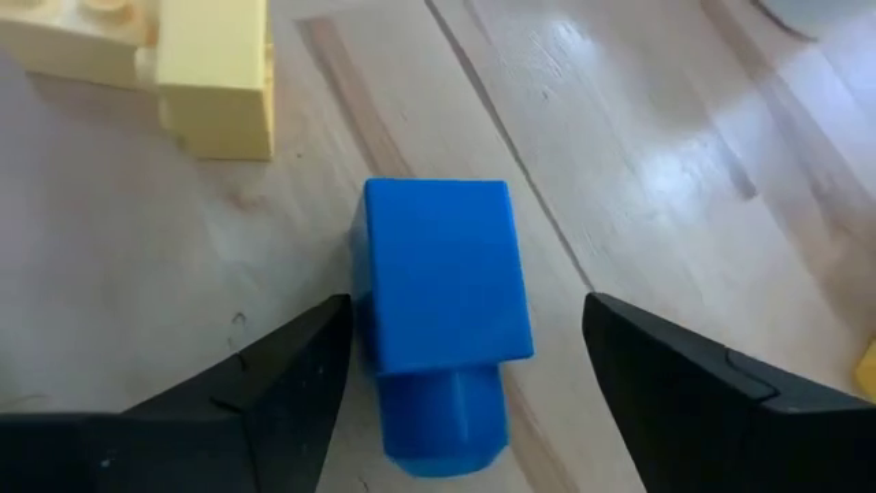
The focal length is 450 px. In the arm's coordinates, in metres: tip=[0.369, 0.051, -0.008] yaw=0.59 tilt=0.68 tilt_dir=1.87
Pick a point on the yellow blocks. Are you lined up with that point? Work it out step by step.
Yellow blocks: at (205, 55)
Where the gripper would land if lowered straight down: (479, 320)
Gap right in the image ≈ -0.061 m
Gap up in the image ≈ 0.043 m
Image right, in the arm's axes = (cos(yaw), sin(yaw)) = (cos(0.59), sin(0.59)) = (0.831, 0.556)
Image up, in the arm's axes = (-sin(yaw), cos(yaw)) = (-0.556, 0.831)
Move = gap right × image right + gap up × image up = -0.061 × (0.831, 0.556) + 0.043 × (-0.556, 0.831) = (-0.075, 0.002) m
Goal = tip + move = (0.369, 0.051) + (-0.075, 0.002) = (0.294, 0.053) m
Length of the move = √((-0.075)² + 0.002²) = 0.075 m
Lined up (within 0.02 m)? 0.075 ≥ 0.02, so no
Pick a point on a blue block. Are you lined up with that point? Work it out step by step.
Blue block: at (441, 322)
Where the gripper would land if lowered straight down: (479, 320)
Gap right in the image ≈ -0.017 m
Gap up in the image ≈ -0.004 m
Image right, in the arm's axes = (cos(yaw), sin(yaw)) = (cos(0.59), sin(0.59)) = (0.831, 0.556)
Image up, in the arm's axes = (-sin(yaw), cos(yaw)) = (-0.556, 0.831)
Move = gap right × image right + gap up × image up = -0.017 × (0.831, 0.556) + (-0.004) × (-0.556, 0.831) = (-0.012, -0.013) m
Goal = tip + move = (0.369, 0.051) + (-0.012, -0.013) = (0.357, 0.038) m
Length of the move = √((-0.012)² + (-0.013)²) = 0.018 m
Lined up (within 0.02 m)? 0.018 < 0.02, so yes
